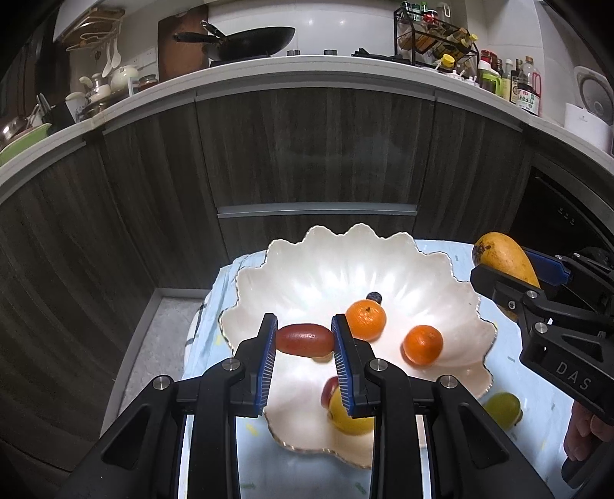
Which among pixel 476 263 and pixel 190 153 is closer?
pixel 476 263

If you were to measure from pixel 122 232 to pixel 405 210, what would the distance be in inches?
36.65

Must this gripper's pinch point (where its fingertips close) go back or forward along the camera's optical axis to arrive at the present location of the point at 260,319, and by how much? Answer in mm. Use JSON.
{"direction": "forward", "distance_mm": 117}

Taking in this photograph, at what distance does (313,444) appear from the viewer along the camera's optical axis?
13.4cm

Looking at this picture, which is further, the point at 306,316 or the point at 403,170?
the point at 403,170

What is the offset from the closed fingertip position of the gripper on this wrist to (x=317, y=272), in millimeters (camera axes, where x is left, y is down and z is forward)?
(-18, -20, 182)

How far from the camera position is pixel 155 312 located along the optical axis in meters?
0.86

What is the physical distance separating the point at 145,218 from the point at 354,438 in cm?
80.0

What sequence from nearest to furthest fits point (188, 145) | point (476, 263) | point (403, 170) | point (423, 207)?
point (476, 263)
point (188, 145)
point (403, 170)
point (423, 207)

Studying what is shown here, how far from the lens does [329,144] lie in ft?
1.70

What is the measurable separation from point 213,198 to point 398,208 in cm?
52.4

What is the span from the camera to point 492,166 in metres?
0.50

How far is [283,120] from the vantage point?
0.48 metres

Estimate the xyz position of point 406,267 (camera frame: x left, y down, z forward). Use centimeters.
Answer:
(-13.9, 0.8, 30.0)

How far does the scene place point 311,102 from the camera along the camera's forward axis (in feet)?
1.47

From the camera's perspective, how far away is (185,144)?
1.637ft

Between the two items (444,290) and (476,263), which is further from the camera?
(444,290)

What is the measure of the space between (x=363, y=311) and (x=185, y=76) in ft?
1.96

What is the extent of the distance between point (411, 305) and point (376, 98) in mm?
460

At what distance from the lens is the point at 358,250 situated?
319 mm

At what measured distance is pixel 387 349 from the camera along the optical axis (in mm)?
244

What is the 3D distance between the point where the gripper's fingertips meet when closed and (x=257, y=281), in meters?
0.14

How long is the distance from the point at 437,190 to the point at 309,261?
0.51 m

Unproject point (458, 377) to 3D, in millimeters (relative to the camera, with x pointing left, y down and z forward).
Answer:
(-158, 119, 182)

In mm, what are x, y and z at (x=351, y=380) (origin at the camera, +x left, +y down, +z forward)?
(-15, 39, 69)

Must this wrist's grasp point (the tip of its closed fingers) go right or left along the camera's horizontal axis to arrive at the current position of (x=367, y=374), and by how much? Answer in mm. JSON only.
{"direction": "right", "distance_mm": 21}

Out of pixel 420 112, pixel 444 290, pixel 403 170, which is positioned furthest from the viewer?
pixel 403 170
